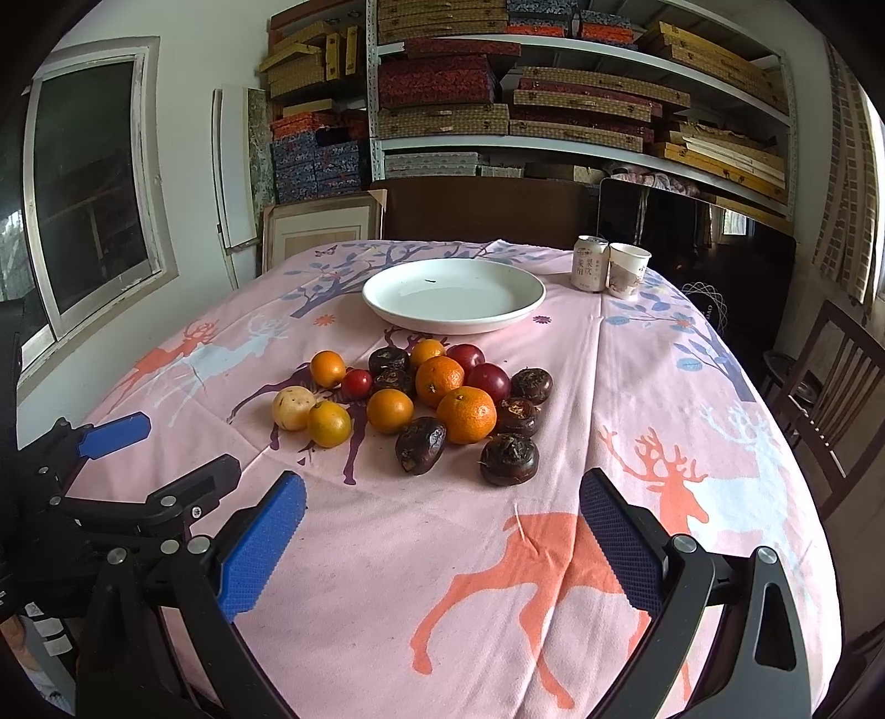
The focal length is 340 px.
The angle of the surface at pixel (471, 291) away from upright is 87°.
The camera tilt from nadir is 57°.
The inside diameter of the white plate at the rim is 24.0 centimeters.
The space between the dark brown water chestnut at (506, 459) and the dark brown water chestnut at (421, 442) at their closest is 2.8 centimeters.
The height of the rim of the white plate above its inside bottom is 3.2 centimeters.
